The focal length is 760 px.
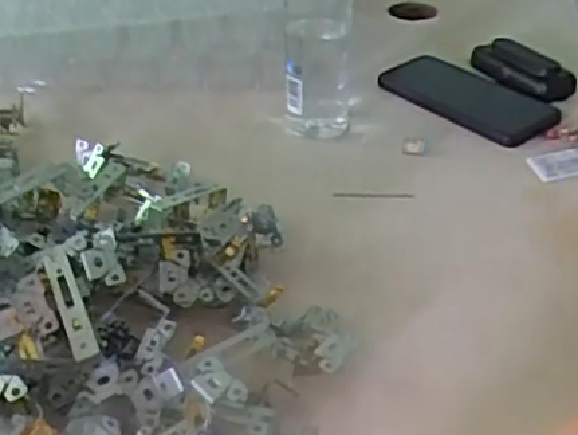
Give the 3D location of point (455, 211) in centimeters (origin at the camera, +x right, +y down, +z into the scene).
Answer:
(12.9, -0.5, 59.7)

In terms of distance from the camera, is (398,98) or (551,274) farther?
(398,98)

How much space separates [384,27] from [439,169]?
1.201 feet

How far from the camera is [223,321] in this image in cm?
49.1

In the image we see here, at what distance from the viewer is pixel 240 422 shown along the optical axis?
0.401 meters

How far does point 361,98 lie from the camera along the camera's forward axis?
0.748 meters

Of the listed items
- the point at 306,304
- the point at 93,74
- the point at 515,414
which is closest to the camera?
the point at 515,414

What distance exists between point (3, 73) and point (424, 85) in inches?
16.27

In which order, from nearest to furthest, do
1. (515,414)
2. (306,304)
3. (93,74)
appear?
(515,414) < (306,304) < (93,74)

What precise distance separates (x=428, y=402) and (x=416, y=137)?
290 mm

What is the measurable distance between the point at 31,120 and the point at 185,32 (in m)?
0.173

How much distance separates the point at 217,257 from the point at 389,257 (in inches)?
5.29

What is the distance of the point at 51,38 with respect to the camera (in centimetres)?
68.8

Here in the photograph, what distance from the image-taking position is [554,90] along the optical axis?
751mm

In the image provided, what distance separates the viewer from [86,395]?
415 millimetres

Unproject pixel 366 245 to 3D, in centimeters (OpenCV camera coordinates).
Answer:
(5.6, 2.0, 55.6)

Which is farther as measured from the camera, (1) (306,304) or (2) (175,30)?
(2) (175,30)

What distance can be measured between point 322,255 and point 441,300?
0.287 feet

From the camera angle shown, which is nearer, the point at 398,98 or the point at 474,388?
the point at 474,388

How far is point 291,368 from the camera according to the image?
1.501ft

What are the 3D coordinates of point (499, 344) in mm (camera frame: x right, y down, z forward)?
(129, 77, 471)

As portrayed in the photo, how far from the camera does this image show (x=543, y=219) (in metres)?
0.599

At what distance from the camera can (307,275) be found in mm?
522
